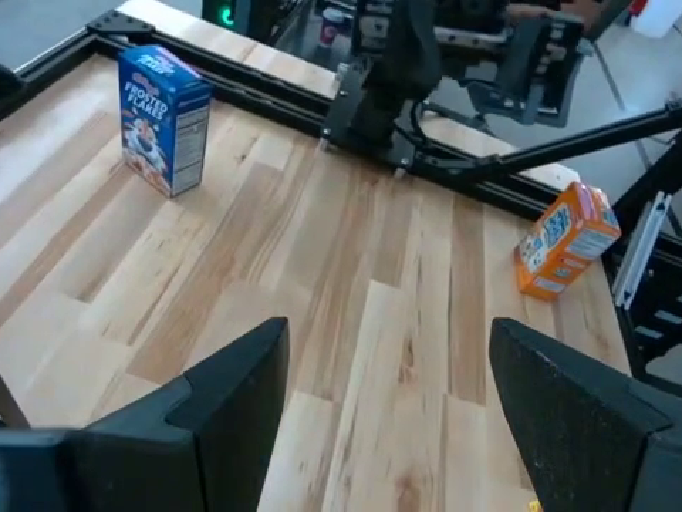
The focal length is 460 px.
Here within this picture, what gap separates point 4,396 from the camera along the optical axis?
26.1cm

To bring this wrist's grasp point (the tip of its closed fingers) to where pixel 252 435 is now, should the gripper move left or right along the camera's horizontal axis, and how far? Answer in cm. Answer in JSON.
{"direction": "left", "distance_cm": 2.9}

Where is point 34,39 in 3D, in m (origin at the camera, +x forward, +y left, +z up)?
(2.009, 1.320, 0.934)

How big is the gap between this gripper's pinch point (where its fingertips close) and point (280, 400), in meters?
0.030

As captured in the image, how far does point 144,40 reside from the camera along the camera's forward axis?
61.5 cm

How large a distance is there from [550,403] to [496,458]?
1.188 ft

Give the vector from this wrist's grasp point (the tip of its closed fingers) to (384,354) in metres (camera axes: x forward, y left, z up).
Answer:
(0.319, -0.027, -0.072)

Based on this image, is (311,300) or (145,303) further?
(311,300)

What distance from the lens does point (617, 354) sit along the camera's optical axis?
519 millimetres

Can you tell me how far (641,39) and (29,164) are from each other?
5811 millimetres

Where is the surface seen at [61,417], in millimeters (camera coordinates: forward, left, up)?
(320, 193, -112)

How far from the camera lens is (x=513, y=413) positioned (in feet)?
0.304

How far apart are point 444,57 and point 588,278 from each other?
373 mm

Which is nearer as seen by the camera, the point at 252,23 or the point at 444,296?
the point at 444,296

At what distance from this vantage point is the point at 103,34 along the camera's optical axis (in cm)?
59.0

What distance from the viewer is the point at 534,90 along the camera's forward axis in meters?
0.385

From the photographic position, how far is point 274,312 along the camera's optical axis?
0.424 metres

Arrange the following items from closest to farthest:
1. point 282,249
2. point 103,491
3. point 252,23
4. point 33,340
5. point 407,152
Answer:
point 103,491
point 33,340
point 282,249
point 407,152
point 252,23

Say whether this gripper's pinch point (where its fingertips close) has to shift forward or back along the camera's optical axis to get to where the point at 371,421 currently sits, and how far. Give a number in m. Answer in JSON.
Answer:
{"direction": "forward", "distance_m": 0.274}

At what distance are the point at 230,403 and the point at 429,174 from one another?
584mm

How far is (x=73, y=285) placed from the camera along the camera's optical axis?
38.4 cm

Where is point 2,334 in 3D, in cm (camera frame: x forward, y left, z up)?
(34.4, 25.1, -5.8)

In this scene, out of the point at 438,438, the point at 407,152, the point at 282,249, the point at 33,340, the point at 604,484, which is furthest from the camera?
the point at 407,152

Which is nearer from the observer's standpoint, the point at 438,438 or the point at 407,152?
the point at 438,438

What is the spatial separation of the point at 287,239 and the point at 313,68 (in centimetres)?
36.7

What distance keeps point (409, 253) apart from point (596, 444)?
1.514 ft

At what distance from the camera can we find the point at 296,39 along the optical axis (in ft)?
7.691
